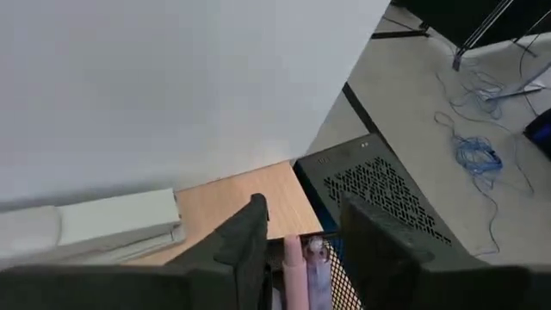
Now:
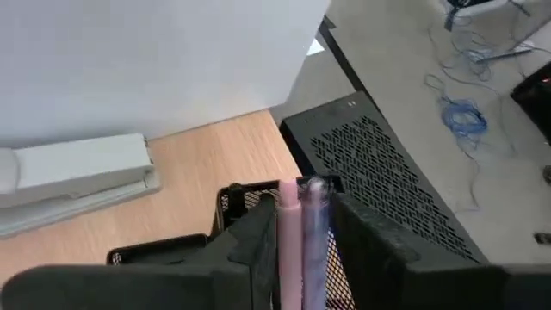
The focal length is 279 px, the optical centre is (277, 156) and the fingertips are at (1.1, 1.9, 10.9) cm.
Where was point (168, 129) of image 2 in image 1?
[195, 182]
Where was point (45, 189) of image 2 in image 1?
[80, 245]
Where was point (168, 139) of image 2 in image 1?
[194, 191]
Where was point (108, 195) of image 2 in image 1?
[135, 248]
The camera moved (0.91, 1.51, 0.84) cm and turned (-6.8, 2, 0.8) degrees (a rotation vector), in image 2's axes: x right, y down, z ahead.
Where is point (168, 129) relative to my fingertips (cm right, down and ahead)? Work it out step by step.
Match in image 1: (195, 182)
Lens distortion: small
Corrected for the turn = (195, 182) rotated by (6.8, -2, -0.8) degrees = (185, 150)
Shift in y = 150 - 129 = 21 px
Pixels from centre = 150 - 156 = -6 px
Depth = (focal length * move down - pixels from centre * move ahead) / shift = (279 * 1.51 - (-6) * 0.84) / 21 = (421.29 - (-5.04)) / 21 = 426.33 / 21 = 20.3 cm
Right of the camera = (x - centre x) * depth / focal length = (168 - 277) * 20.3 / 279 = -7.9 cm
Down from the camera = (y - centre y) * depth / focal length = (129 - 156) * 20.3 / 279 = -2.0 cm
Offset = (right, down, depth) - fingertips = (-7.9, -2.0, 20.3) - (1.1, 1.9, 10.9) = (-9.0, -3.9, 9.4) cm
Between the fingers? no
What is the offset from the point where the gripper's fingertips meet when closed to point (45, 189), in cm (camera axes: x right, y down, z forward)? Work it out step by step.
Match in image 1: (80, 245)
Lens distortion: small
Corrected for the turn = (80, 245) rotated by (6.8, -2, -0.8) degrees = (73, 214)
Shift in x = 73 - 45 = 28 px
Pixels from centre = 73 - 277 = -204 px
Depth = (focal length * move right - pixels from centre * move ahead) / shift = (279 * 0.91 - (-204) * 0.84) / 28 = (253.89 - (-171.36)) / 28 = 425.25 / 28 = 15.2 cm
Right of the camera ~ -12.8 cm
Down from the camera ~ 1.8 cm
Offset = (right, down, depth) - fingertips = (-12.8, 1.8, 15.2) - (1.1, 1.9, 10.9) = (-13.9, -0.1, 4.3) cm
Between the fingers? no
